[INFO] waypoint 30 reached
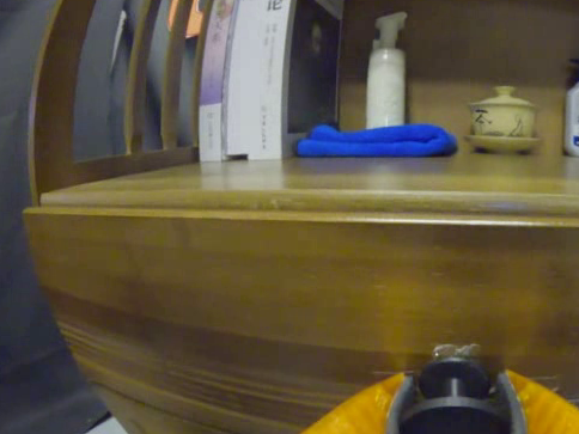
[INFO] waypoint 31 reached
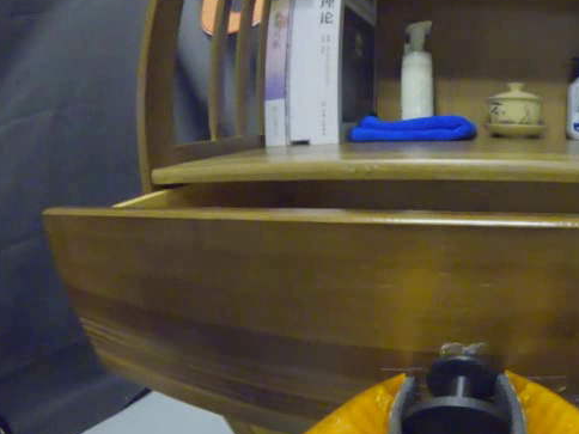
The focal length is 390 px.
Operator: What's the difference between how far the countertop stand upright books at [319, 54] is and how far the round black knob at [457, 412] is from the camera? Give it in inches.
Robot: 13.0
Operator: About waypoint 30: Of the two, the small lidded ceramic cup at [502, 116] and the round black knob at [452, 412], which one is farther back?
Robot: small lidded ceramic cup
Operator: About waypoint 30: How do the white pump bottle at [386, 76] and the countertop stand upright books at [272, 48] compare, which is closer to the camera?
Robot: countertop stand upright books
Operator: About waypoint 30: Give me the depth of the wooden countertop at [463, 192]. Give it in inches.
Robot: 5.1
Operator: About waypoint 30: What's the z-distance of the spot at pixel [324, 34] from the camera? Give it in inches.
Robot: 16.2
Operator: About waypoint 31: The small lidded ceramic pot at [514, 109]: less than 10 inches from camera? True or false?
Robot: False.
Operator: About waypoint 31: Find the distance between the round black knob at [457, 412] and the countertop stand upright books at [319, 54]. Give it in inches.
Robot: 17.2
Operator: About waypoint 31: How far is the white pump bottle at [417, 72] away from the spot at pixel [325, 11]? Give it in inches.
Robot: 6.8
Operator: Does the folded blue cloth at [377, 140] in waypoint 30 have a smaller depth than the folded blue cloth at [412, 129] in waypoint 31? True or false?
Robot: True.
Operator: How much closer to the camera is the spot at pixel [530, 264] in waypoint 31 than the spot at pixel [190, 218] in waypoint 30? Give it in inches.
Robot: 2.2
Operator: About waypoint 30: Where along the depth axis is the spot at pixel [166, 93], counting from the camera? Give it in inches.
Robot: 13.9
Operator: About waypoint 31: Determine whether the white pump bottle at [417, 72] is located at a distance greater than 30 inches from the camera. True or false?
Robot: False.
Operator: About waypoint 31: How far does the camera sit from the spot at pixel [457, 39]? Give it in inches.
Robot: 18.9
